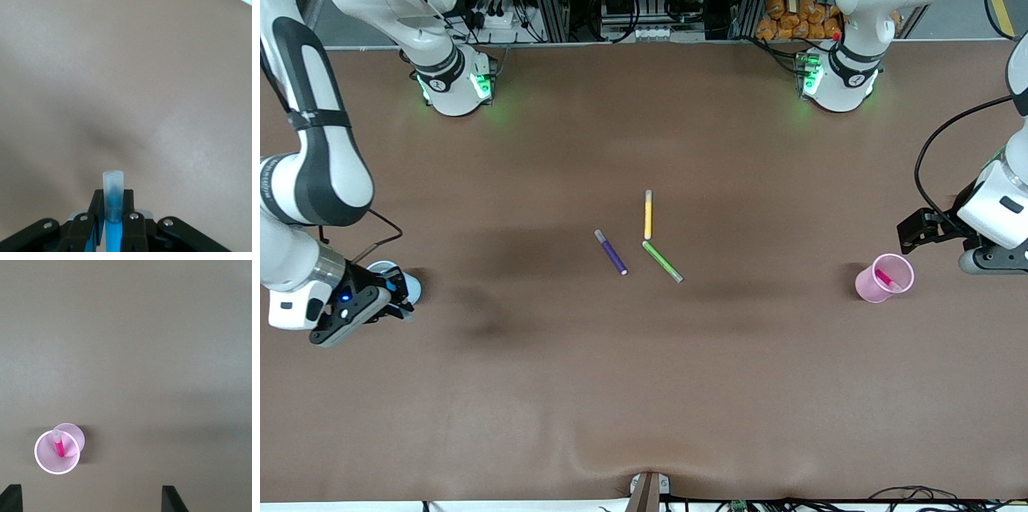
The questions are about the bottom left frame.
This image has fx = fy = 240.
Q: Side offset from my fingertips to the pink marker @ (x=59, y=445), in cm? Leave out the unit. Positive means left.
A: +8.9
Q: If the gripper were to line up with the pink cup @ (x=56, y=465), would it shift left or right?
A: left
